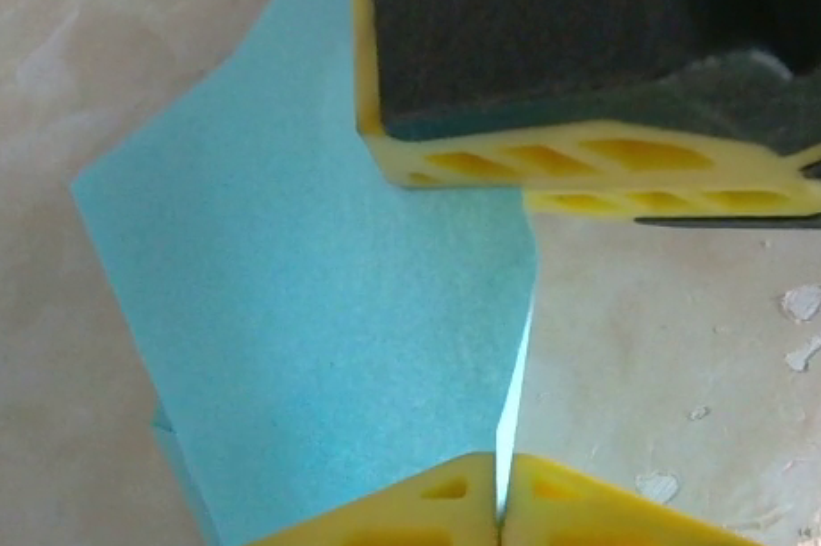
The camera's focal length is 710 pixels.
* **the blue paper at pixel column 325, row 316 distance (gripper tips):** 58 mm
